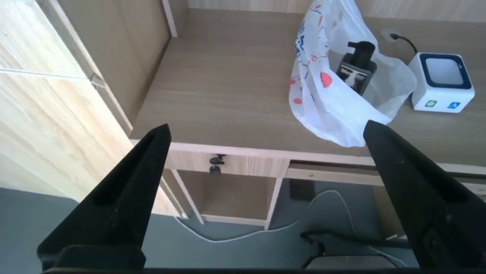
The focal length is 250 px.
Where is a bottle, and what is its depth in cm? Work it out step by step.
Position in the image: (357, 69)
Endpoints: (342, 59), (374, 72)
Size in pixels = √((374 - 342)² + (72 - 59)²) = 35 px
True size ≈ 6.0 cm
Depth = focal length · true size / size in pixels = 250 · 6.0 / 35 = 42.9 cm
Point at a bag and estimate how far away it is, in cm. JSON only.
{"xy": [332, 111], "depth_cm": 44.0}
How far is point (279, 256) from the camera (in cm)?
99.6
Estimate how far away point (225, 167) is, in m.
0.560
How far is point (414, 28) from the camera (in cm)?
67.0
